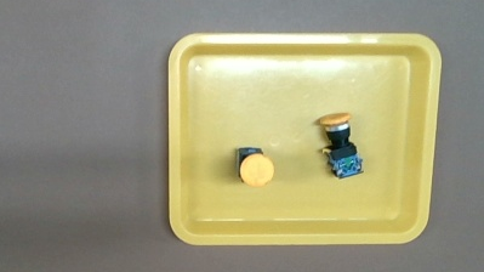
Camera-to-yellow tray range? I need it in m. 0.599 metres
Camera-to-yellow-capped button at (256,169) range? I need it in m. 0.537 metres
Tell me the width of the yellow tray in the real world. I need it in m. 0.331 metres
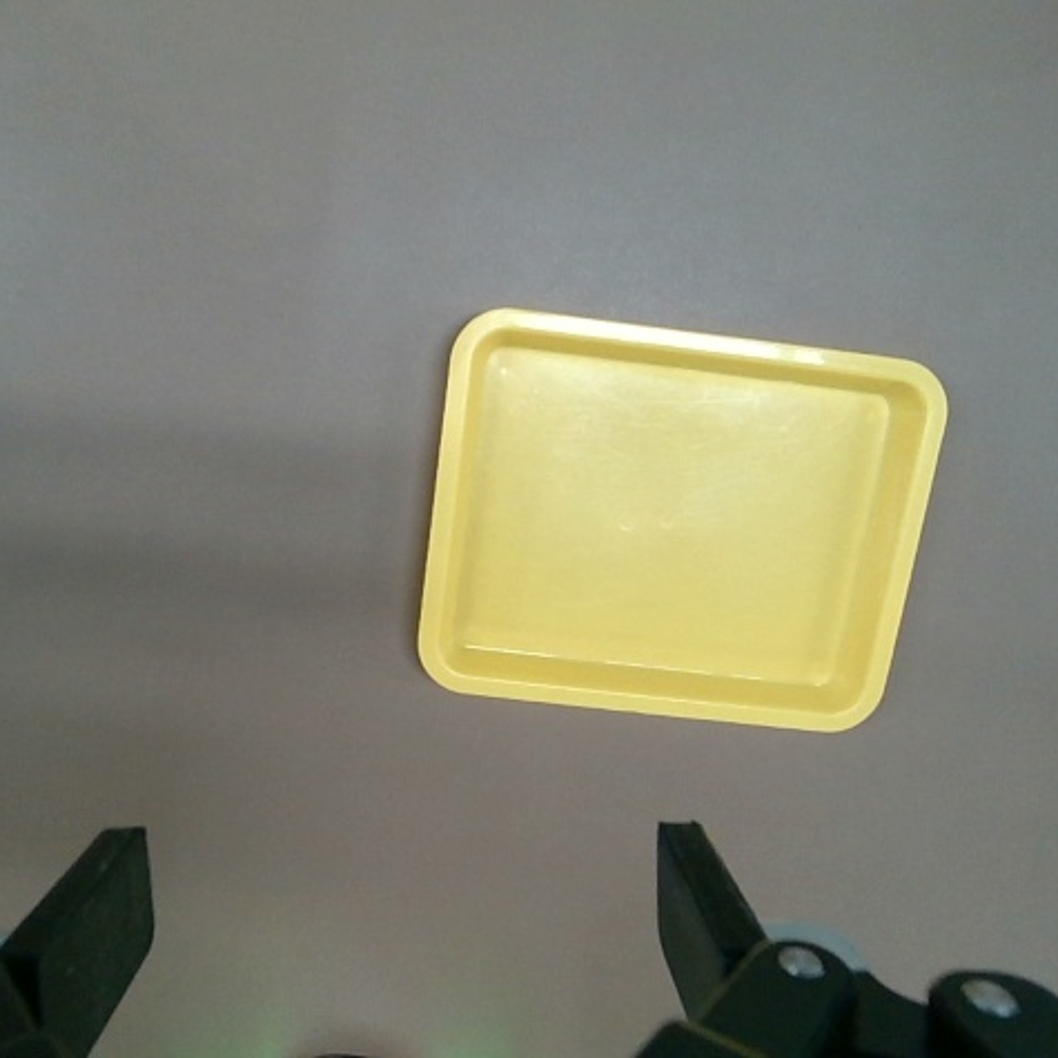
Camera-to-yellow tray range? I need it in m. 0.608 metres
